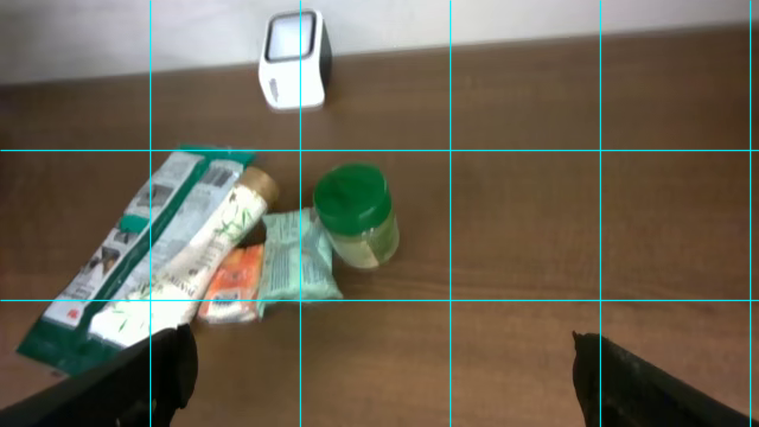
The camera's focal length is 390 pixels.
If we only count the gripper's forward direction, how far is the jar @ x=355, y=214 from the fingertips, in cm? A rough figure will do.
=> 22 centimetres
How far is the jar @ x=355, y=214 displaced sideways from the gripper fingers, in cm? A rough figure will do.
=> Left by 2 centimetres
